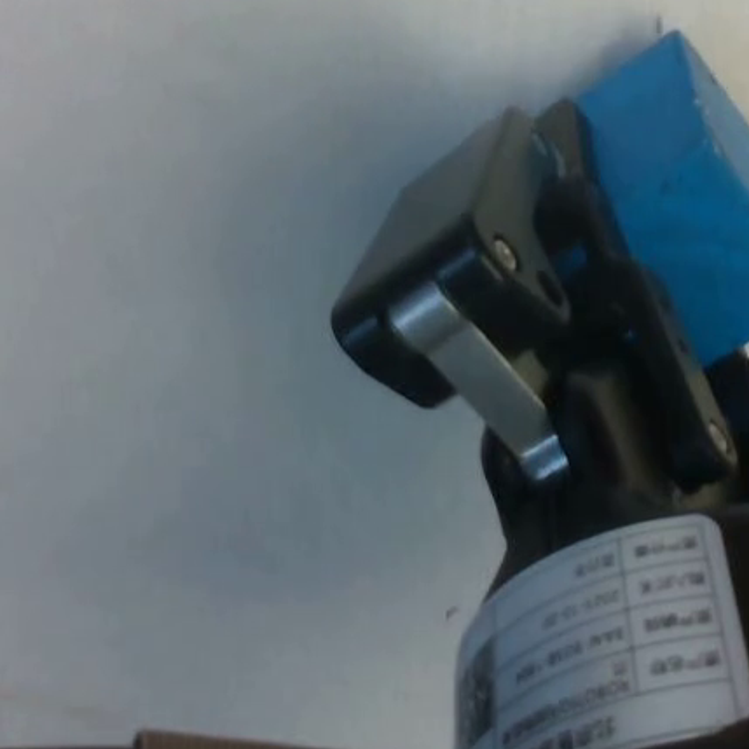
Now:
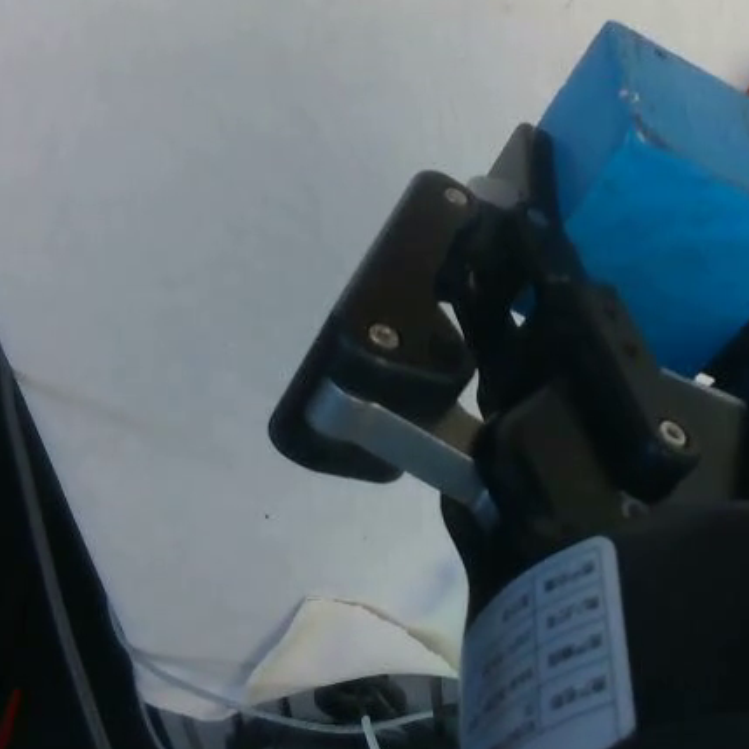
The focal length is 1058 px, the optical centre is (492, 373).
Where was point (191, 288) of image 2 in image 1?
[150, 609]
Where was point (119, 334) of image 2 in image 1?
[61, 653]
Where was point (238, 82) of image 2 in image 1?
[203, 393]
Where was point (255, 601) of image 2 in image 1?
out of view
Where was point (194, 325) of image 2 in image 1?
[157, 645]
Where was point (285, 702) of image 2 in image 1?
out of view
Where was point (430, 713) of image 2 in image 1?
out of view
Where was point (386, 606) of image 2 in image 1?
out of view
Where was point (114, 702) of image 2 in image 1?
out of view
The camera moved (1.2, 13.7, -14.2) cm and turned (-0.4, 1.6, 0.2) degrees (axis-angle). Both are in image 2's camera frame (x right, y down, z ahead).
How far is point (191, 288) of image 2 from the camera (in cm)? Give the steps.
Same point in image 1: (150, 609)
Lens distortion: small
Without the rotation = (150, 609) rotated by (0.4, -1.6, -0.2) degrees = (118, 605)
Parallax in y = 605 - 288 = 317 px
Pixels from centre = 605 - 373 = 232 px
Depth = (focal length × move down - pixels from centre × move ahead) / parallax = (1058 × 13.7 - 232 × (-14.2)) / 317 = (14494.6 - (-3294.4)) / 317 = 17789 / 317 = 56.1 cm
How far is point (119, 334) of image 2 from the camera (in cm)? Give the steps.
Same point in image 1: (61, 653)
Lens distortion: small
Without the rotation = (61, 653) rotated by (0.4, -1.6, -0.2) degrees = (28, 650)
Parallax in y = 650 - 334 = 316 px
Pixels from centre = 650 - 373 = 277 px
Depth = (focal length × move down - pixels from centre × move ahead) / parallax = (1058 × 13.7 - 277 × (-14.2)) / 316 = (14494.6 - (-3933.4)) / 316 = 18428 / 316 = 58.3 cm
